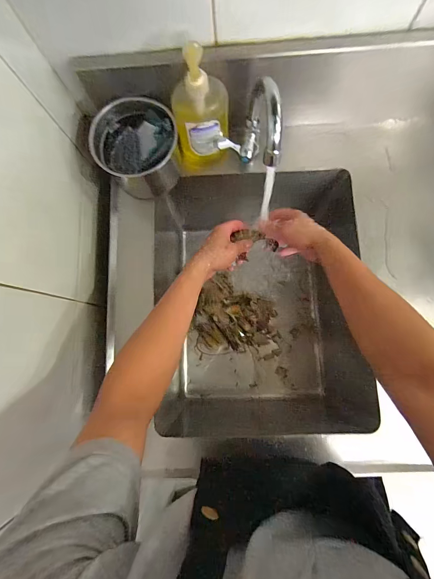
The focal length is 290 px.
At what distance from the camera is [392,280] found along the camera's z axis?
1.839 ft

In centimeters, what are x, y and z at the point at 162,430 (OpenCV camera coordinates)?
(-10.0, 26.2, 54.4)

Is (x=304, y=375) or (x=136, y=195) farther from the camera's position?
(x=304, y=375)

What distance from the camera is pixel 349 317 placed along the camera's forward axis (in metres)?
0.40

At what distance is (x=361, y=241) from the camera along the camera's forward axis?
1.900ft

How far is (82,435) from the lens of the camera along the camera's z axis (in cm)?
31.8

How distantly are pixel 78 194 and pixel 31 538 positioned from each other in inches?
21.18

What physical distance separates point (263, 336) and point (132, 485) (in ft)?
2.10

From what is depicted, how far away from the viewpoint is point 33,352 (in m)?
0.43

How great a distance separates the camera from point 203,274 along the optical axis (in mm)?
478

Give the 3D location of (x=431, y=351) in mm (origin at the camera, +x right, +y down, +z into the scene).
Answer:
(227, 66, 311)

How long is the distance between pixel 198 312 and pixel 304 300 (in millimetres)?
312

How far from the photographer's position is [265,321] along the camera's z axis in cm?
86.8

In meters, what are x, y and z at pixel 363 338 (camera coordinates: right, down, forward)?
(0.187, 0.063, 0.373)

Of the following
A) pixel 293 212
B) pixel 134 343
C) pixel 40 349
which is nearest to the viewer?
pixel 134 343

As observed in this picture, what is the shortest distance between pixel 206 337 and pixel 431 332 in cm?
61.0

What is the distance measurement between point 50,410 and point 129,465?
277 mm

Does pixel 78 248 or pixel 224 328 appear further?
pixel 224 328

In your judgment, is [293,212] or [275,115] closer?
[275,115]

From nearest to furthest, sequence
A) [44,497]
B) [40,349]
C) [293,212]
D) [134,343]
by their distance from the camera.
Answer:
[44,497], [134,343], [40,349], [293,212]

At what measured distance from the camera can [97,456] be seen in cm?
27.0

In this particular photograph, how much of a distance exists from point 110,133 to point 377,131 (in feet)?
1.73

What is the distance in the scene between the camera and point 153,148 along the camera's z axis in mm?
540
